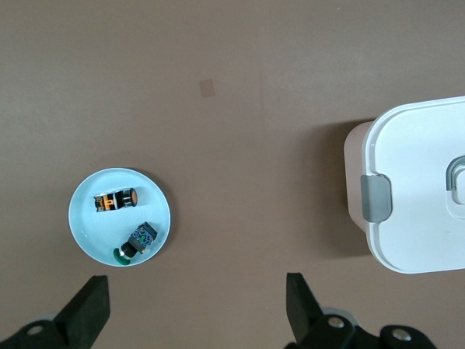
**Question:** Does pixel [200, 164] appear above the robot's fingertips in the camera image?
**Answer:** yes

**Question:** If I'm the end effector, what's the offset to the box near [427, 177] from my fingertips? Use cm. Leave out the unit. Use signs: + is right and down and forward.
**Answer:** +28.7, -2.6, +23.6

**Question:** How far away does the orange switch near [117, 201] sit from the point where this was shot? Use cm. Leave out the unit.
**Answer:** 52.2

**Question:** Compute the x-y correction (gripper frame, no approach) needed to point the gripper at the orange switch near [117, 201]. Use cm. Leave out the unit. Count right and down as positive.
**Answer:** -16.5, +3.1

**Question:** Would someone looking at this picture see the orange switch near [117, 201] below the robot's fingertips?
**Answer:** no

